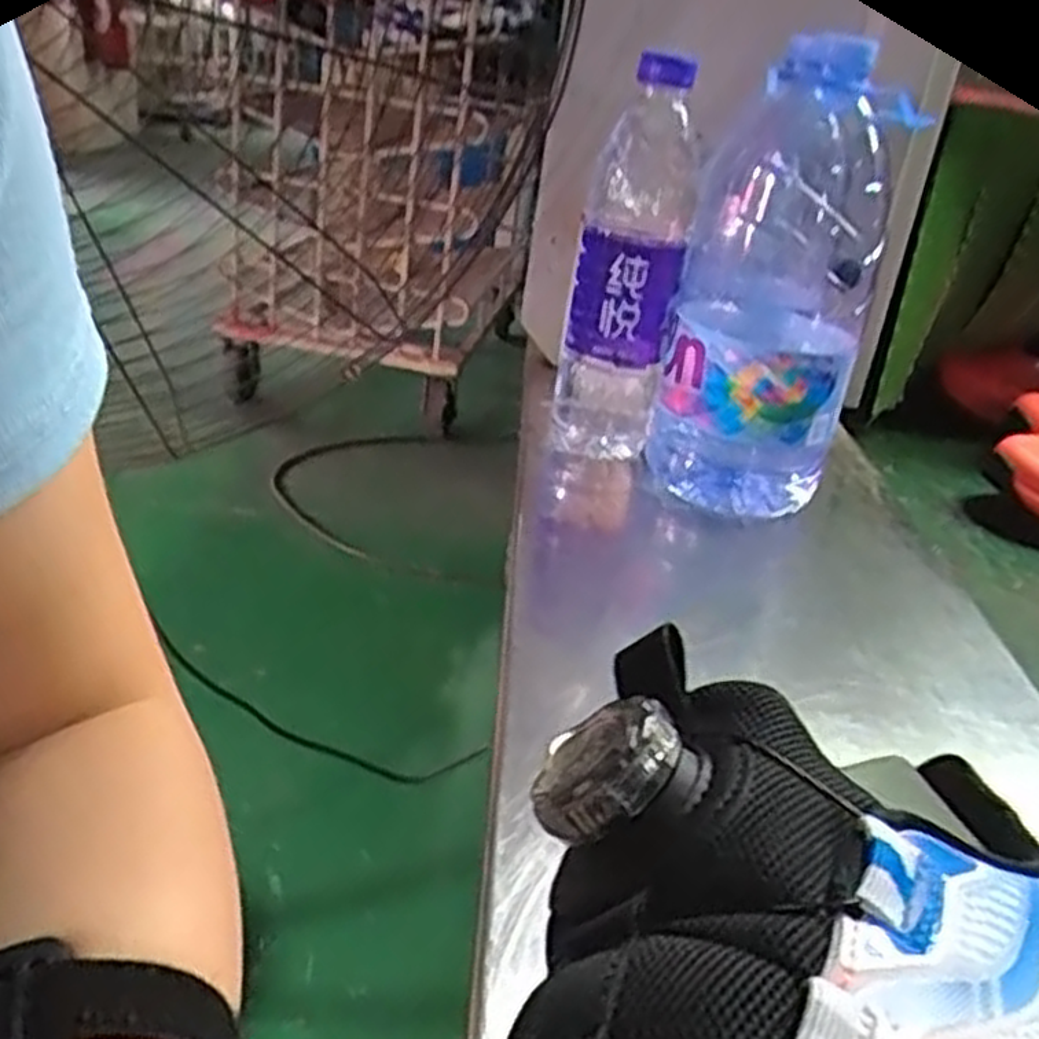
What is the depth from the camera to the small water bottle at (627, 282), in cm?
58.9
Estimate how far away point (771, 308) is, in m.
0.515
